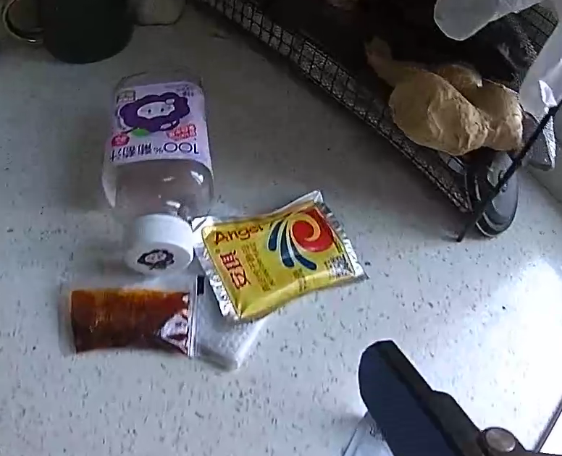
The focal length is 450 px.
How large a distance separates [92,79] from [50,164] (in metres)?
0.102

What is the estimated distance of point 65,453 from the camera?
0.174 metres

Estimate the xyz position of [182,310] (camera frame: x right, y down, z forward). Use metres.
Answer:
(-0.053, 0.045, 0.233)

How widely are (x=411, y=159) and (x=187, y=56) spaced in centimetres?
22.1

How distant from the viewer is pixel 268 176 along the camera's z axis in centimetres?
31.7

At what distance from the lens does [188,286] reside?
24.4 cm

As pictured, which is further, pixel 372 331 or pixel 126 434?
pixel 372 331

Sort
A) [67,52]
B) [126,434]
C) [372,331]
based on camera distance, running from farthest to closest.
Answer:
[67,52] > [372,331] > [126,434]

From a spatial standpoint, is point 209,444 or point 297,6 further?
point 297,6

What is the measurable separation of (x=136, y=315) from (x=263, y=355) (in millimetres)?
73

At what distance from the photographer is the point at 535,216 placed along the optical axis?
0.356 m

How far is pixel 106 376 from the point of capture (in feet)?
0.677

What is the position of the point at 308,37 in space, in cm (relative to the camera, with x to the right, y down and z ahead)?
(3.1, -16.5, 36.1)

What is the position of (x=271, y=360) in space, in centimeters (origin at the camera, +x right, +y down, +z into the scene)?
(-0.3, 7.2, 23.1)

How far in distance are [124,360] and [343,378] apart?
0.120m

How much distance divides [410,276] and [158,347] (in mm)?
170

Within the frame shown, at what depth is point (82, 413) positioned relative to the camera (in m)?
0.190

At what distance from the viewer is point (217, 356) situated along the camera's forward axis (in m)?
0.224

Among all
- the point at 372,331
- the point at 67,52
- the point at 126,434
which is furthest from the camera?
the point at 67,52

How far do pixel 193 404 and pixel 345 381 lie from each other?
0.273 ft

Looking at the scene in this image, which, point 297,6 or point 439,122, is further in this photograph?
point 297,6

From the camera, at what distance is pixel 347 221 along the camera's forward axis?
0.307 metres

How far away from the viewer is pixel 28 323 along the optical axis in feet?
0.704
